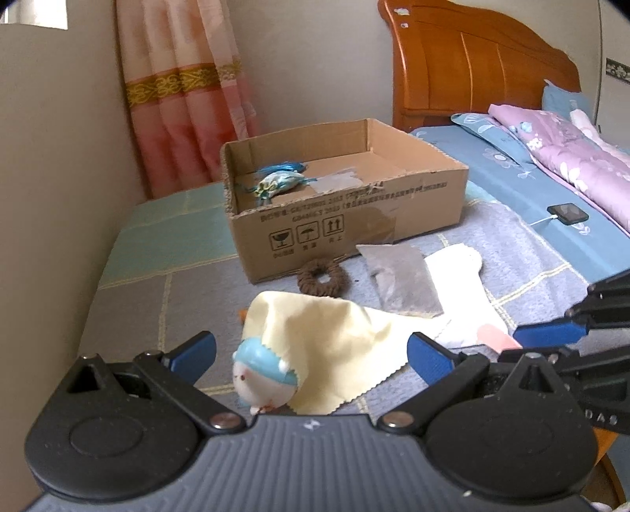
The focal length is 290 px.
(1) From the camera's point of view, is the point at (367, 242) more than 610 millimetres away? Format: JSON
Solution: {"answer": false}
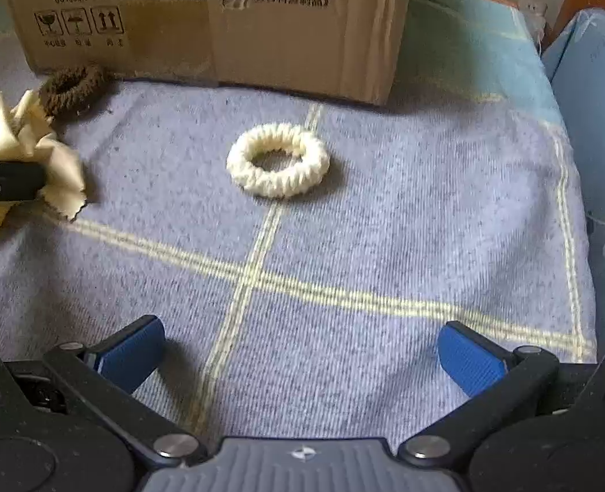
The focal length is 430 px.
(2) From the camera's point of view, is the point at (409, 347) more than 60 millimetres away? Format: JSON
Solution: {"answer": true}
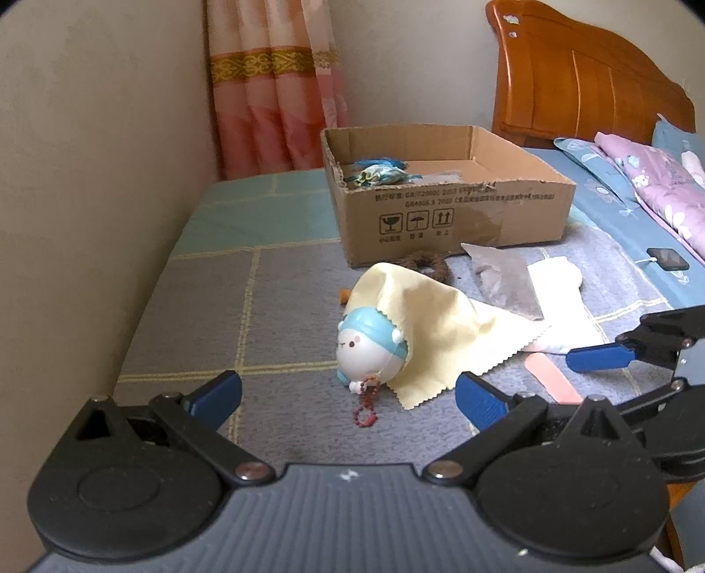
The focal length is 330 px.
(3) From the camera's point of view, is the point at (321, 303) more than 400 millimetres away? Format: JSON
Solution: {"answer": false}
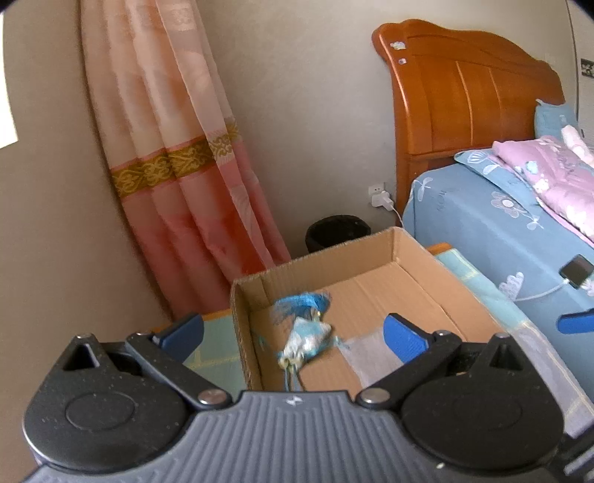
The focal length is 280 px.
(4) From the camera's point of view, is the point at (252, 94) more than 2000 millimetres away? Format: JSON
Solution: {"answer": false}
